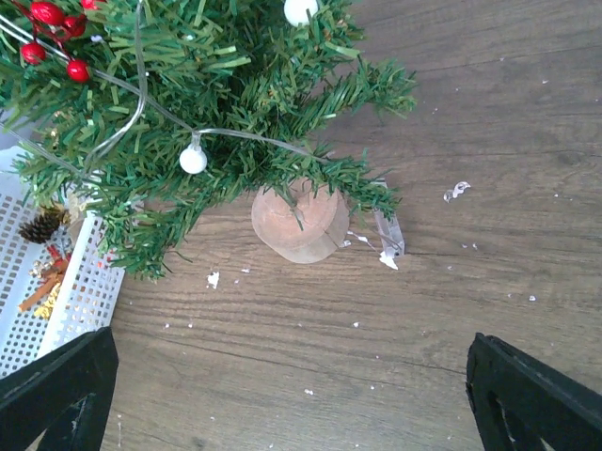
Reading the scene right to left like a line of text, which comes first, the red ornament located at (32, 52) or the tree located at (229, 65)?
the tree

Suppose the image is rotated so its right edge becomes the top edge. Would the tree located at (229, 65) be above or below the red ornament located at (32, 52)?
above

